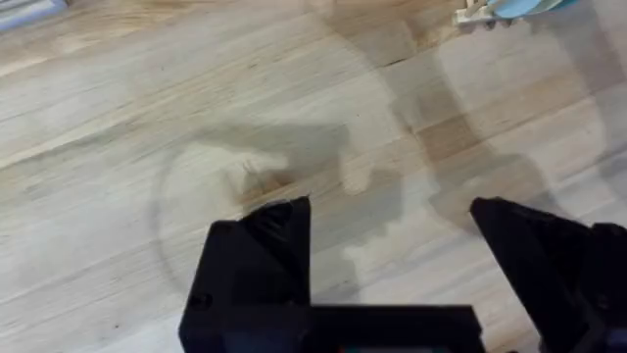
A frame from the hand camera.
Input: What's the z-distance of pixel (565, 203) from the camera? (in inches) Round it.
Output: 19
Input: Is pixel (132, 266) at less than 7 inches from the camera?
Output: No
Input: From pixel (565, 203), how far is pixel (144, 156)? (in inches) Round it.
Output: 21
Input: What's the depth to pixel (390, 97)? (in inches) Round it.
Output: 18
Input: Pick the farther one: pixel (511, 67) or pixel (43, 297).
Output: pixel (511, 67)
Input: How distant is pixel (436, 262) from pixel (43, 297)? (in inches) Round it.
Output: 18
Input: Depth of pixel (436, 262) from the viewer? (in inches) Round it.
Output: 18
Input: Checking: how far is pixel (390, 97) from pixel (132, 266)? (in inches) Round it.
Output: 14
